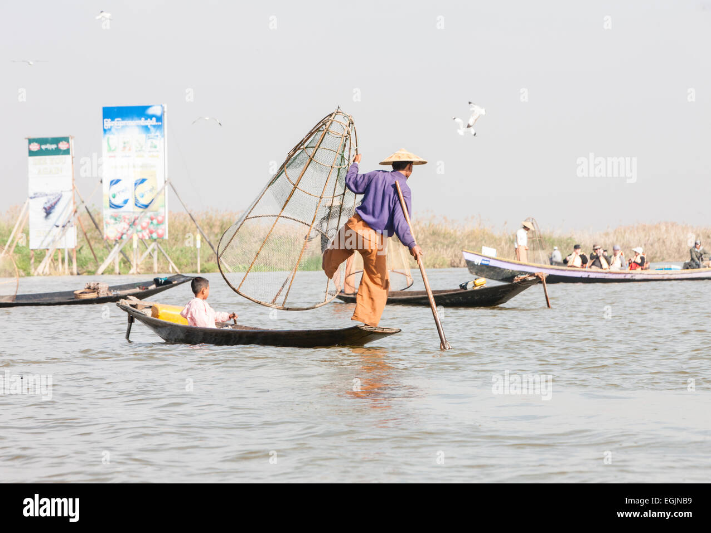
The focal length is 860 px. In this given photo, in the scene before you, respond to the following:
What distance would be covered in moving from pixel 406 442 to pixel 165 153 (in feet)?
66.5

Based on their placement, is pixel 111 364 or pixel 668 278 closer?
pixel 111 364

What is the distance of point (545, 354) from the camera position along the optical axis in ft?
29.5

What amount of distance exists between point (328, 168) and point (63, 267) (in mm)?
19993

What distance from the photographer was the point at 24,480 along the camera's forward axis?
167 inches

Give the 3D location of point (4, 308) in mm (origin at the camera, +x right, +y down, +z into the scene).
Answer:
(-6147, 728, 15030)

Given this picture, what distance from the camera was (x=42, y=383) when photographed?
23.7ft

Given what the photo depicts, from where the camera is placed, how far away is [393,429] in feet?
17.3

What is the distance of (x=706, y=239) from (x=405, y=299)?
21.9m

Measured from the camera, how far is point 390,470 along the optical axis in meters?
4.38

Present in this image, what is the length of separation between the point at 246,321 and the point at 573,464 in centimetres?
933

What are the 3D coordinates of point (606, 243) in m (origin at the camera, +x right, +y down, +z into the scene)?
(8.73, -0.80, 29.78)

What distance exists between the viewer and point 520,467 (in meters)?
4.40

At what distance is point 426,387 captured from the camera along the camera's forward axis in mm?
6819

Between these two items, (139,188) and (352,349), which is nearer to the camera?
(352,349)

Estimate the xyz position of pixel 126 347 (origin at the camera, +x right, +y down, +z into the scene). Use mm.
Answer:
(-2579, 915, 9670)

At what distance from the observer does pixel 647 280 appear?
20593 millimetres

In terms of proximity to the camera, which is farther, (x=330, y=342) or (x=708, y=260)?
(x=708, y=260)

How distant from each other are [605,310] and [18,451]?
11150mm

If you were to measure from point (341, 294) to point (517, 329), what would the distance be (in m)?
4.69

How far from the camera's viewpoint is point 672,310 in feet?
46.2

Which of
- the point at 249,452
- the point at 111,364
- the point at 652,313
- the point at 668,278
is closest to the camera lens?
the point at 249,452

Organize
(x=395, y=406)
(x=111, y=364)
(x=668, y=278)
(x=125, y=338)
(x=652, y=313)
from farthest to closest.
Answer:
(x=668, y=278), (x=652, y=313), (x=125, y=338), (x=111, y=364), (x=395, y=406)
